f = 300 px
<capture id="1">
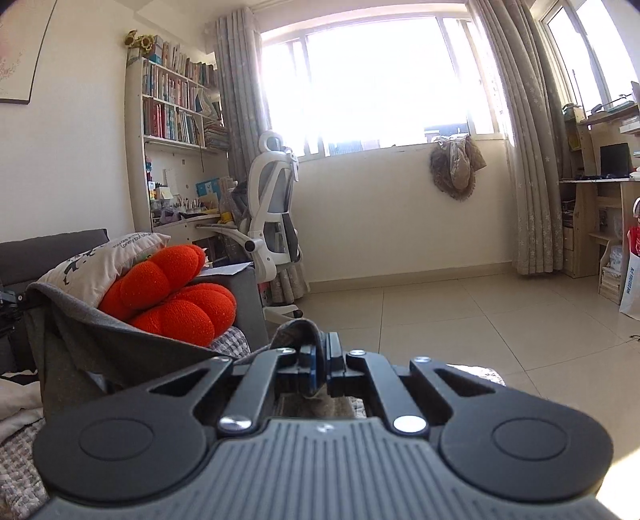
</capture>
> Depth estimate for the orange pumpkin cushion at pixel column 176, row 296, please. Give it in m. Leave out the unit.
0.70
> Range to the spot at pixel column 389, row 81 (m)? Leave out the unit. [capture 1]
1.99
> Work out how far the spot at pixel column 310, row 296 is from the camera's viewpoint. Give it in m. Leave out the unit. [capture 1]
2.28
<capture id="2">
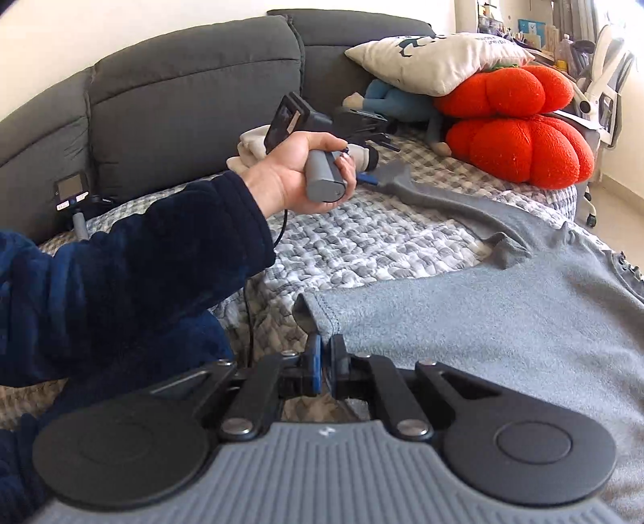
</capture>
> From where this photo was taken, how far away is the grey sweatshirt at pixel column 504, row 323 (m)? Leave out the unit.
0.20
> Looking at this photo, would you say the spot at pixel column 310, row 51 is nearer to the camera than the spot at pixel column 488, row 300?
No.
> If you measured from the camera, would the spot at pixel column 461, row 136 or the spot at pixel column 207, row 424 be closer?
spot at pixel column 207, row 424
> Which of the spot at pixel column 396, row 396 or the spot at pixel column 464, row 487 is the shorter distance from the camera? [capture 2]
spot at pixel column 464, row 487
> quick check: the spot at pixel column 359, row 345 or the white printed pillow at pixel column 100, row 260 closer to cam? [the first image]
white printed pillow at pixel column 100, row 260
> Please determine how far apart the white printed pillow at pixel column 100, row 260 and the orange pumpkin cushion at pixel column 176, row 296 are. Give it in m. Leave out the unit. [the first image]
0.24
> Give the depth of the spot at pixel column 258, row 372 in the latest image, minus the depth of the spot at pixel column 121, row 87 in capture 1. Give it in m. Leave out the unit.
-1.10
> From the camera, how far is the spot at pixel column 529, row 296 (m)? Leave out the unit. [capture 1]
1.52
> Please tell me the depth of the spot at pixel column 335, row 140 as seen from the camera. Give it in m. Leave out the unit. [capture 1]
2.19
